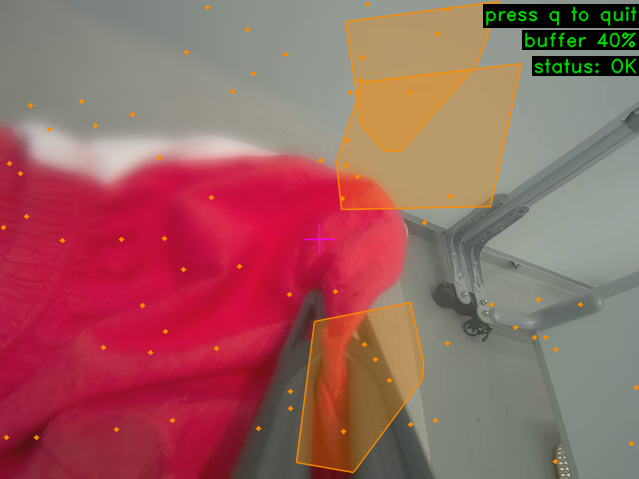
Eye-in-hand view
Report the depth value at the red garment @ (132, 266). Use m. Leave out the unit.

0.126

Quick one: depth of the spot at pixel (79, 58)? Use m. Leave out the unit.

0.193

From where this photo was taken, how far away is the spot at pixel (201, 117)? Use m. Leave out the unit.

0.215

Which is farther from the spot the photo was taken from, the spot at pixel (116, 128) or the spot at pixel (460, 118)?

spot at pixel (460, 118)

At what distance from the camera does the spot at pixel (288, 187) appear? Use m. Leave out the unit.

0.132

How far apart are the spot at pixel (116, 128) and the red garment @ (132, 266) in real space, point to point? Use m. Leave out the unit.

0.093

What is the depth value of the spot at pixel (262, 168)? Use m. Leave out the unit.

0.136

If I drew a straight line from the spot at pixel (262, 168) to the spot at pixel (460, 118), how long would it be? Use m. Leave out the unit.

0.572

